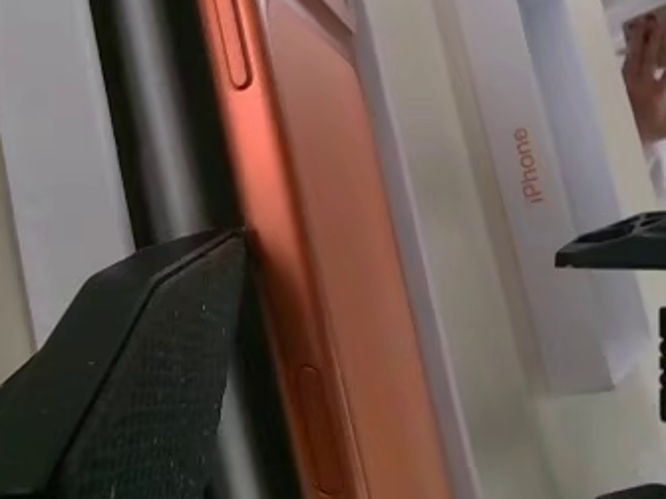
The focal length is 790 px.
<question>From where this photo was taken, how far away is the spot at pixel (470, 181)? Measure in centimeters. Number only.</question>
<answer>28.8</answer>
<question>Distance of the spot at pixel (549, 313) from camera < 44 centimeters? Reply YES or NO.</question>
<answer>YES.</answer>
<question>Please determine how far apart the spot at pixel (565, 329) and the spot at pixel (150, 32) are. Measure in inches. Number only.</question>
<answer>9.5</answer>
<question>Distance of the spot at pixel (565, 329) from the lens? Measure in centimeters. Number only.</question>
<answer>31.6</answer>
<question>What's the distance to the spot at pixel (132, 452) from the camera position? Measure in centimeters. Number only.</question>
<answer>7.0</answer>
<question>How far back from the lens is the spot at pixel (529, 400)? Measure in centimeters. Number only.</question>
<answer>29.5</answer>
